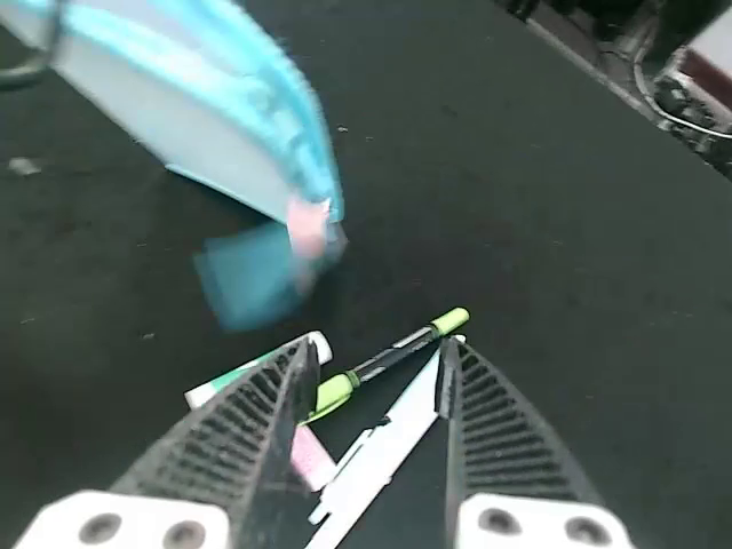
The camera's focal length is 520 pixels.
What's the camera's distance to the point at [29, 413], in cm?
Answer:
27.6 cm from the camera.
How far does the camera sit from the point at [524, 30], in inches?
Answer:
Looks like 17.5 in.
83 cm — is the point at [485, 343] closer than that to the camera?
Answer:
Yes.
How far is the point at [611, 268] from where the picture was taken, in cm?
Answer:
Close to 38.3 cm.
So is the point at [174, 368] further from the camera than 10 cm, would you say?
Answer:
Yes.
